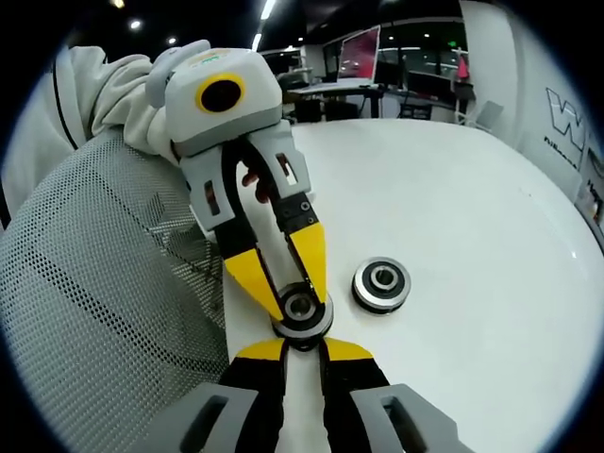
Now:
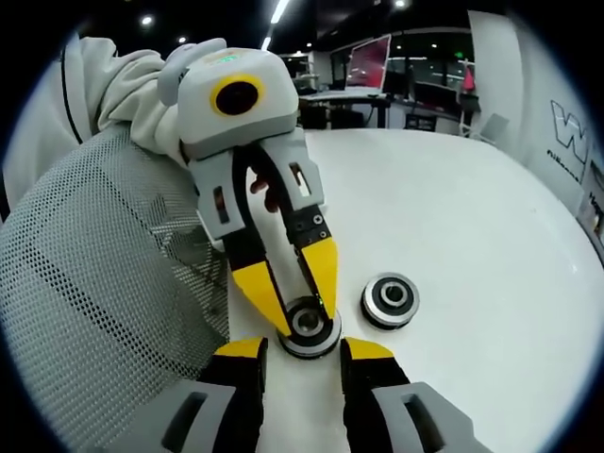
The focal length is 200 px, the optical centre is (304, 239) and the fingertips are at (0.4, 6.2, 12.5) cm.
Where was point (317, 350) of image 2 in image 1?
[309, 335]
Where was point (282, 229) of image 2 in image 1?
[273, 219]
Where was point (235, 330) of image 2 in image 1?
[231, 320]
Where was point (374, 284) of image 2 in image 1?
[364, 268]
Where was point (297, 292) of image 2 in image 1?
[289, 278]
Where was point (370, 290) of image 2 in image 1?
[360, 274]
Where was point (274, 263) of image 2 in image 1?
[266, 252]
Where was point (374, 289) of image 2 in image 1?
[364, 273]
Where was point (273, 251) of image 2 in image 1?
[264, 240]
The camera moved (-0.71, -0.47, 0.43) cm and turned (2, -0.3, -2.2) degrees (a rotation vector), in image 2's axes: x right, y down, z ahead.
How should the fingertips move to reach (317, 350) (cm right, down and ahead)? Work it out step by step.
In image 1: (309, 335)
Lens distortion: too large to triangulate
Depth ≈ 10.6 cm
Right of the camera ≈ 0.8 cm
Down from the camera ≈ 6.7 cm
Offset = (right, down, depth) - fingertips = (0.8, 6.7, 10.6) - (0.4, 6.2, 12.5) = (0.4, 0.5, -1.9) cm
Between the fingers? yes
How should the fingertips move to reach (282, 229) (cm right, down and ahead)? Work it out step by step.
In image 1: (273, 219)
Lens distortion: small
With the camera's turn undone = (273, 219) rotated by (-2, 0.3, 2.2) degrees = (275, 225)
Disparity in x = 275 - 282 = -7 px, too small to triangulate
Depth ≈ 21.3 cm
Right of the camera = (x - centre x) × depth / focal length = (282 - 304) × 21.3 / 200 = -2.3 cm
Down from the camera = (y - centre y) × depth / focal length = (229 - 239) × 21.3 / 200 = -1.1 cm
Offset = (right, down, depth) - fingertips = (-2.3, -1.1, 21.3) - (0.4, 6.2, 12.5) = (-2.7, -7.3, 8.8) cm
Between the fingers? no
